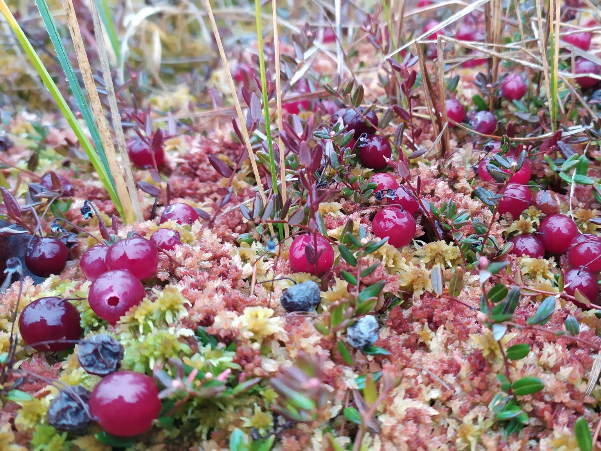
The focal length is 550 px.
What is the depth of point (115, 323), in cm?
11.6
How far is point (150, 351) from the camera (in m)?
0.11
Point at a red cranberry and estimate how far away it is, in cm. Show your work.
Location: (125, 403)
Opposite edges: (89, 408), (159, 398)
Apparent size = sqrt((159 - 89)^2 + (408 - 398)^2) = 71 px
True size: about 1.3 cm
Distance from the camera = focal length * true size / apparent size = 550 * 1.3 / 71 = 10.1 cm
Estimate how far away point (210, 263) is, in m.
0.13
